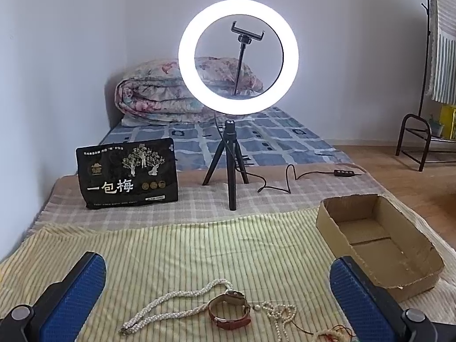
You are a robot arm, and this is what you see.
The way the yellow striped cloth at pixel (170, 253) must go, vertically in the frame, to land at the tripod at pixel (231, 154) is up.
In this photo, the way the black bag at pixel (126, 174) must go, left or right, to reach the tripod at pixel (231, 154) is right.
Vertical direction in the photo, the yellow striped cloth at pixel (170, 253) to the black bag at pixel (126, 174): up.
